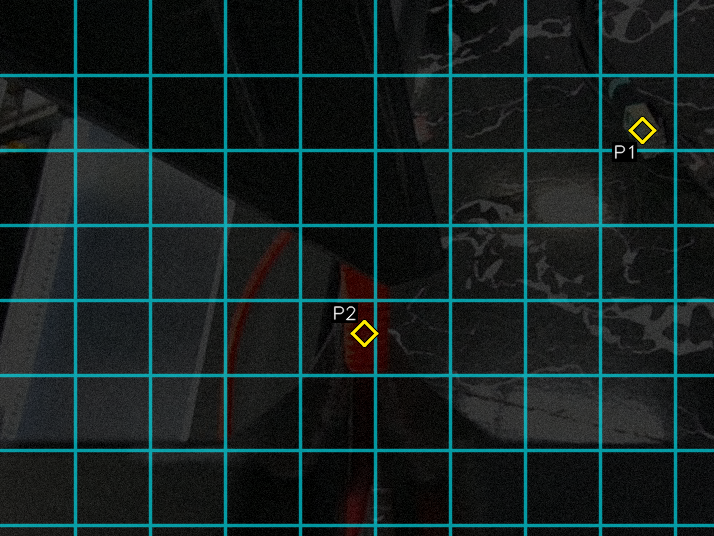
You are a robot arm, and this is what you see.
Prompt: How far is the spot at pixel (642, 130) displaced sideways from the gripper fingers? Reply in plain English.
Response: Roughly 11.7 cm to the right for the spot at pixel (642, 130).

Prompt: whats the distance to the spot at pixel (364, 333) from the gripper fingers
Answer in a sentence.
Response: Distance is 3.9 cm.

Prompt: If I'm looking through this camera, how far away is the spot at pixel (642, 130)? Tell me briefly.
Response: Roughly 23.8 cm from the viewpoint.

